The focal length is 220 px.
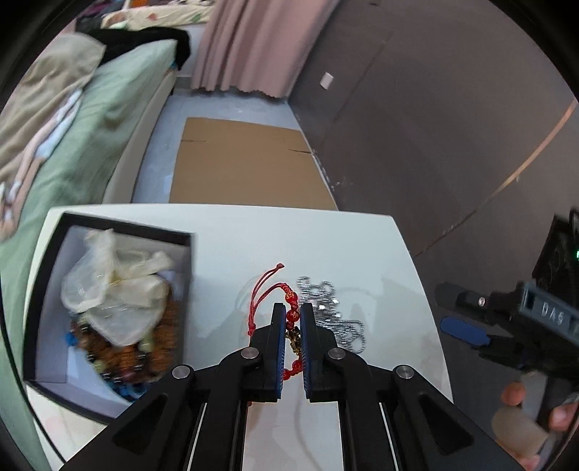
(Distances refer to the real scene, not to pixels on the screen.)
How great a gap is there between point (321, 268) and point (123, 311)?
171mm

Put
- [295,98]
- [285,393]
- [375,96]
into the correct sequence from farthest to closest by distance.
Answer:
1. [295,98]
2. [375,96]
3. [285,393]

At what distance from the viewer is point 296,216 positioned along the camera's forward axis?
233mm

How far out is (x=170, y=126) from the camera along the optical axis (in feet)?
2.822

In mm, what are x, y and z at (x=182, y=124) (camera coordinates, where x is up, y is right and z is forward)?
(643, -548, 895)

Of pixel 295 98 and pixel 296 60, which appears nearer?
pixel 296 60

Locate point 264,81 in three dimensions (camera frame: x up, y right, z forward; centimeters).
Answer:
(112.6, -17.6, 115.4)

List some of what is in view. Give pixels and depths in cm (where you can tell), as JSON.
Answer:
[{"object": "dark wall", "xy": [434, 127], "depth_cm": 48.8}, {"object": "black jewelry box", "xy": [53, 361]}, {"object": "white table", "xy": [224, 275], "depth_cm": 17.5}, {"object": "silver ball chain", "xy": [335, 315]}, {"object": "red beaded bracelet", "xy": [291, 315]}]

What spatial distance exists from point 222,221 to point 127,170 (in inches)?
19.02

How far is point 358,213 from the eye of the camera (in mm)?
273

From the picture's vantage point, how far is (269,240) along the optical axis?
20.7cm

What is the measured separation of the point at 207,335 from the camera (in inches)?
5.80

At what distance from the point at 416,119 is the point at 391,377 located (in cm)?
76.4

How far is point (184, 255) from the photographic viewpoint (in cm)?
11.3

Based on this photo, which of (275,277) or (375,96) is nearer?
(275,277)

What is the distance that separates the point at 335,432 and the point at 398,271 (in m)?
0.191

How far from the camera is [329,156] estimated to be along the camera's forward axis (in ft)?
3.245

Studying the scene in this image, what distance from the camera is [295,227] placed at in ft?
0.739
